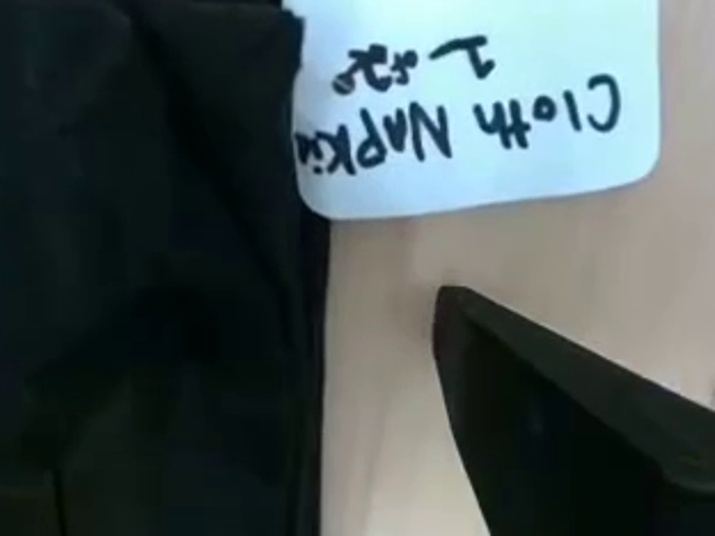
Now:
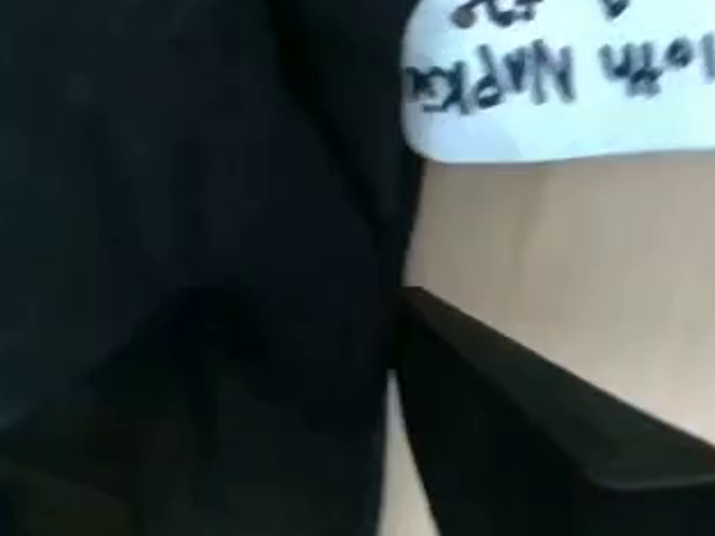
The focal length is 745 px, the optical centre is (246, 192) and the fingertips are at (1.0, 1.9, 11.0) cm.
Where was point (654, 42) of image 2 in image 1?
[520, 99]
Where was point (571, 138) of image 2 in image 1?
[455, 190]
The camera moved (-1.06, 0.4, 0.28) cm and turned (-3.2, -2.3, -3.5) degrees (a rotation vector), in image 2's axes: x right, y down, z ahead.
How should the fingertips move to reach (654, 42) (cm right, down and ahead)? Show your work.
Match in image 1: (520, 99)
Lens distortion: small
Corrected for the turn = (520, 99) rotated by (3.2, 2.3, 3.5) degrees = (563, 73)
Parallax in x = 563 - 654 = -91 px
Pixels from centre = 563 - 246 = 317 px
Depth = (focal length * move right - pixels from centre * move ahead) / parallax = (745 * (-1.06) - 317 * 0.28) / (-91) = (-789.7 - 88.76) / (-91) = -878.46 / (-91) = 9.7 cm
Right of the camera = (x - centre x) * depth / focal length = (654 - 246) * 9.7 / 745 = 5.3 cm
Down from the camera = (y - centre y) * depth / focal length = (42 - 192) * 9.7 / 745 = -2.0 cm
Offset = (right, down, depth) - fingertips = (5.3, -2.0, 9.7) - (1.0, 1.9, 11.0) = (4.3, -3.9, -1.3) cm
Between the fingers? no
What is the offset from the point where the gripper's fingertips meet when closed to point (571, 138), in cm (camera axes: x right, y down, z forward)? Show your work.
Match in image 1: (455, 190)
Lens distortion: small
Corrected for the turn = (455, 190) rotated by (3.2, 2.3, 3.5) degrees = (489, 162)
Parallax in x = 489 - 571 = -82 px
Pixels from centre = 489 - 246 = 243 px
Depth = (focal length * move right - pixels from centre * move ahead) / parallax = (745 * (-1.06) - 243 * 0.28) / (-82) = (-789.7 - 68.04) / (-82) = -857.74 / (-82) = 10.5 cm
Right of the camera = (x - centre x) * depth / focal length = (571 - 246) * 10.5 / 745 = 4.6 cm
Down from the camera = (y - centre y) * depth / focal length = (138 - 192) * 10.5 / 745 = -0.8 cm
Offset = (right, down, depth) - fingertips = (4.6, -0.8, 10.5) - (1.0, 1.9, 11.0) = (3.6, -2.7, -0.5) cm
Between the fingers? no
